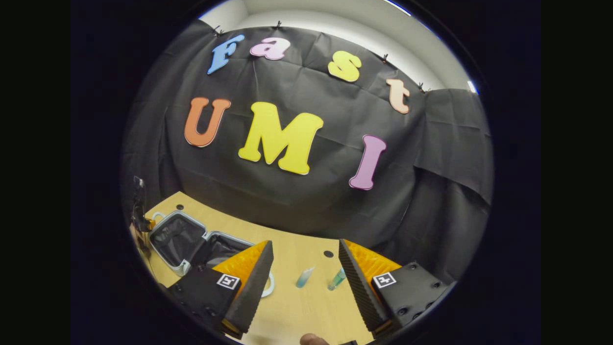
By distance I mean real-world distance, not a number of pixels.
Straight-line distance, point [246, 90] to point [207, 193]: 69.1 centimeters.
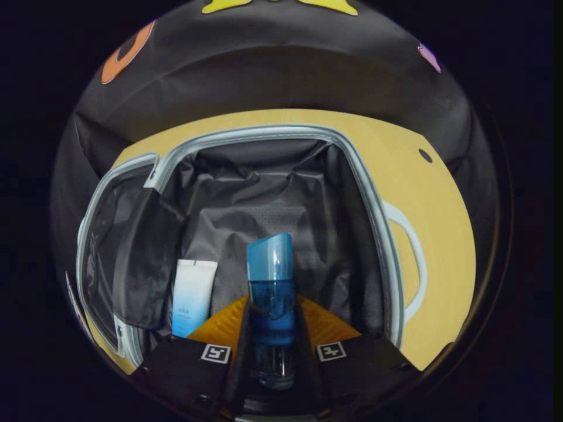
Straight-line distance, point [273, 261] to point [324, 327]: 5.9 centimeters.
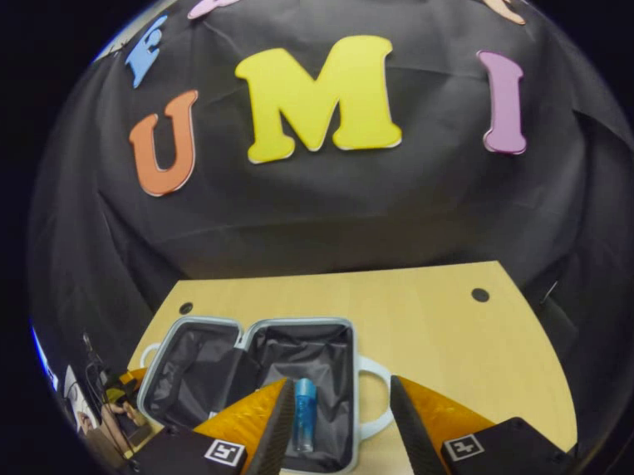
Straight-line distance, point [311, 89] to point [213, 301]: 68.3 centimeters.
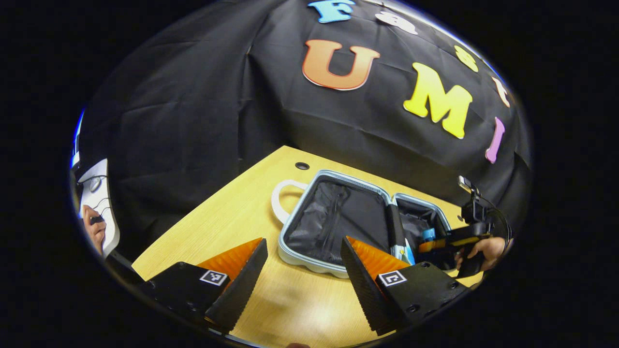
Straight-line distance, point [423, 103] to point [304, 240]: 69.2 centimeters.
